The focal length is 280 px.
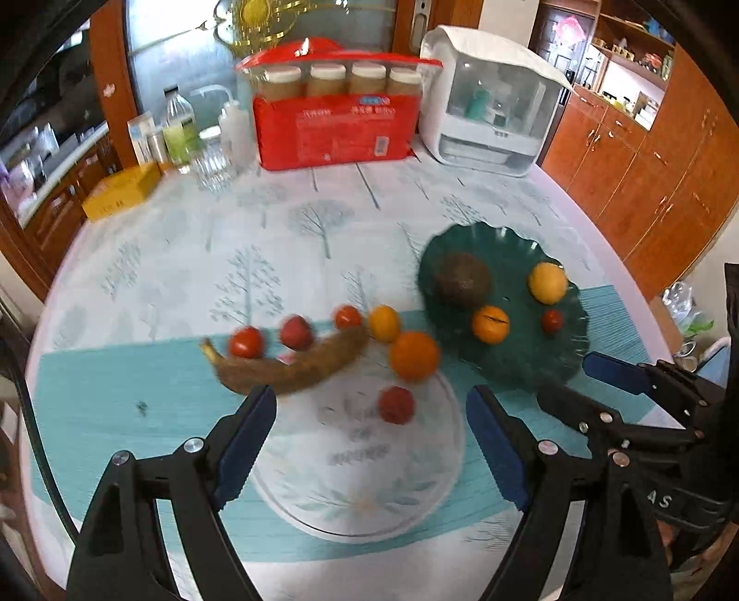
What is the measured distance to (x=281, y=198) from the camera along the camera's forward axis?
0.404 metres

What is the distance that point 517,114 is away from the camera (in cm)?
40.2

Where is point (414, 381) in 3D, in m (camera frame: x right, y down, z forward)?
(0.044, 0.063, 0.254)

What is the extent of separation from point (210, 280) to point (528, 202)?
0.570 m

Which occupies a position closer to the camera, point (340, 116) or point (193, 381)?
point (193, 381)

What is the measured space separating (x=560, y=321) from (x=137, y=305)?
1.744ft

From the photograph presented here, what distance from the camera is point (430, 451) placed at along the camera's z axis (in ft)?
0.757

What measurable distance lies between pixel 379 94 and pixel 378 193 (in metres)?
0.171

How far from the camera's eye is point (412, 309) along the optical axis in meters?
0.311

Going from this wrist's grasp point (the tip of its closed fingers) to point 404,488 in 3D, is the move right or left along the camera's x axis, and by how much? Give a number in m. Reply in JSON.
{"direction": "right", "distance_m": 0.032}

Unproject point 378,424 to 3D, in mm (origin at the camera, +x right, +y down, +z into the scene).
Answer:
(10, 99, 242)

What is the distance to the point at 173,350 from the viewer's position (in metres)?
0.257

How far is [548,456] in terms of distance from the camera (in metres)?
0.065

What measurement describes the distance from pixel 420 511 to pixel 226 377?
20.5 cm

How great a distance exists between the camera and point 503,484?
2.79 inches

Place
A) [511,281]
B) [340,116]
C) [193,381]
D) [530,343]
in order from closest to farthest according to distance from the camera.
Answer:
[193,381] → [530,343] → [511,281] → [340,116]

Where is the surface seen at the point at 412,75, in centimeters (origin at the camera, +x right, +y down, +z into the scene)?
(7.5, -39.6, 34.5)

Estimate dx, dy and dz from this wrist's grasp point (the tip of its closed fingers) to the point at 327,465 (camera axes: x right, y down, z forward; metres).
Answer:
(-0.034, 0.095, 0.087)

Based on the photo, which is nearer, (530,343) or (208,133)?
(530,343)

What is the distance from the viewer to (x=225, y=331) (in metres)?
0.277

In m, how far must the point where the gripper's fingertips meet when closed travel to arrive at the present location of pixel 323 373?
0.113

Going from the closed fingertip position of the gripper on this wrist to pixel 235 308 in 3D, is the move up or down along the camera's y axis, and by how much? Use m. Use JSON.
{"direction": "up", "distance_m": 0.040}

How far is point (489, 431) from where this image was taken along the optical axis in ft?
0.290

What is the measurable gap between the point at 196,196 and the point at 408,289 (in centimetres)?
40.2

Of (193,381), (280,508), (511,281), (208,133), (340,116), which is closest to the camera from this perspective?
(280,508)

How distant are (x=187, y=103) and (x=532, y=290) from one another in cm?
68.8

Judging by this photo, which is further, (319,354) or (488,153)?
(488,153)
